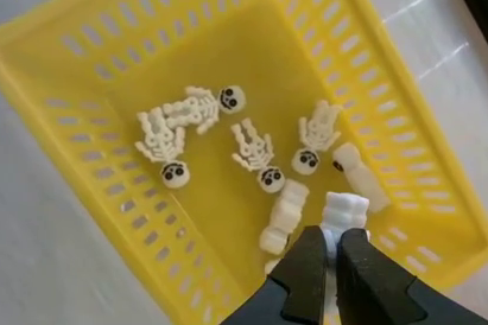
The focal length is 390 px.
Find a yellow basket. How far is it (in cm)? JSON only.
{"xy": [102, 45], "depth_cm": 13.7}
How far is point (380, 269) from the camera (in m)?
0.080
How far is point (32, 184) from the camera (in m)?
0.166
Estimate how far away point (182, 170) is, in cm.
16.6
